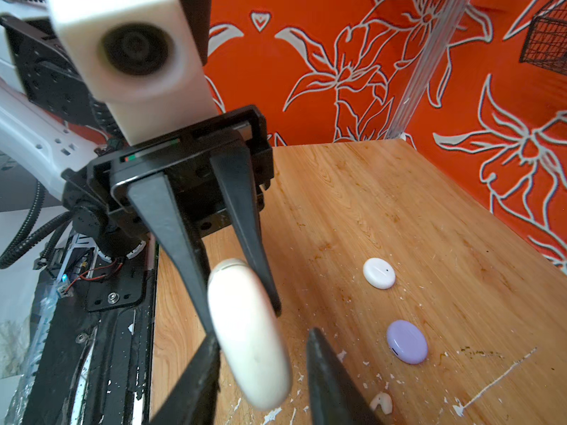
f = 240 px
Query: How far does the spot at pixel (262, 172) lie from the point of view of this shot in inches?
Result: 6 inches
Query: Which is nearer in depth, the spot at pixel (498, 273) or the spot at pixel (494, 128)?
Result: the spot at pixel (498, 273)
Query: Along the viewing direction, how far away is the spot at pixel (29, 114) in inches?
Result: 10 inches
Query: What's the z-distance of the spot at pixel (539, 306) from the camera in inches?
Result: 17 inches
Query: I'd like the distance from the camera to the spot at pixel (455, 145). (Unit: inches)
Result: 26 inches
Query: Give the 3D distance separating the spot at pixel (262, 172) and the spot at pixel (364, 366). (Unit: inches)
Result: 11 inches
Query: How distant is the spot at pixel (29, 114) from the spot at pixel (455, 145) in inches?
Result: 34 inches
